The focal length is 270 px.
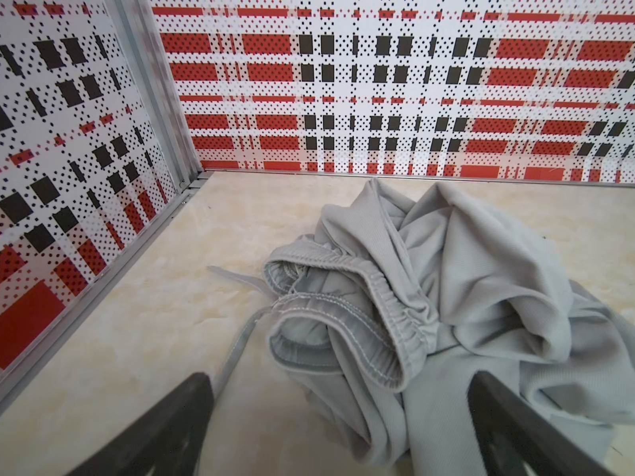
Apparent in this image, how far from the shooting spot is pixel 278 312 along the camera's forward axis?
0.155 metres

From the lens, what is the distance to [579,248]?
290 mm

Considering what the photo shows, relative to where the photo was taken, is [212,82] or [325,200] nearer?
[325,200]

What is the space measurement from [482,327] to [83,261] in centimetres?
42.3

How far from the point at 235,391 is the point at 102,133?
1.135ft

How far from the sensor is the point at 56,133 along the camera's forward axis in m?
0.304

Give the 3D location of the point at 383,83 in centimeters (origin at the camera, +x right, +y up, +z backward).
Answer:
(10.3, 22.3, -40.4)

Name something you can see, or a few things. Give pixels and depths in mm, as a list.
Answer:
- loose drawstring [237, 350]: 221 mm
- gathered elastic waistband [390, 304]: 147 mm

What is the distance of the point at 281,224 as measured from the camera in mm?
347

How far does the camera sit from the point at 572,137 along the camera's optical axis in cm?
41.6

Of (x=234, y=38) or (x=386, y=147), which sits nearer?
(x=234, y=38)

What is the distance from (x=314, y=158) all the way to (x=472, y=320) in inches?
15.75

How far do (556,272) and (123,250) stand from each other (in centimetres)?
48.5

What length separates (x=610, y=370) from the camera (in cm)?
11.8

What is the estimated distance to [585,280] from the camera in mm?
254

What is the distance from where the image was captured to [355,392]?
0.154 metres

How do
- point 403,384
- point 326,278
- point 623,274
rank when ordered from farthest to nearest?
point 623,274
point 326,278
point 403,384

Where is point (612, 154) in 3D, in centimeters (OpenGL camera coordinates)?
(51.7, 13.7, -42.5)
